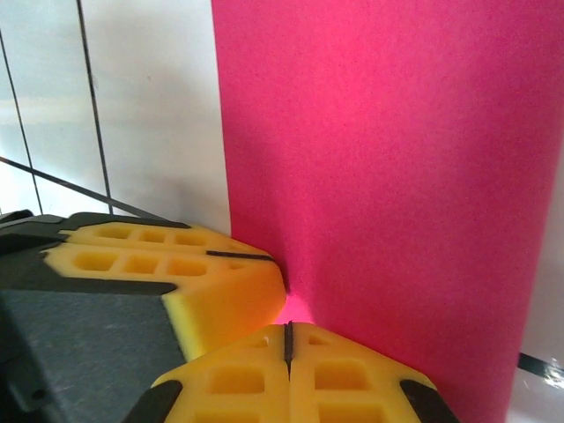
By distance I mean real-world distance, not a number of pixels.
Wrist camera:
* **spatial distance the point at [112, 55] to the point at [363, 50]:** 4 in
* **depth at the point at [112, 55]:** 5 in
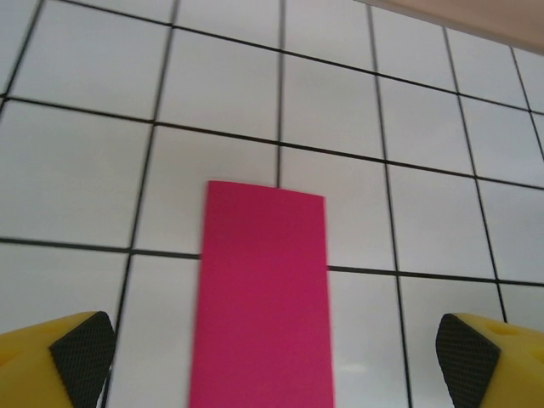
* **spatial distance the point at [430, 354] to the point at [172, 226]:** 8 in
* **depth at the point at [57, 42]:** 10 in
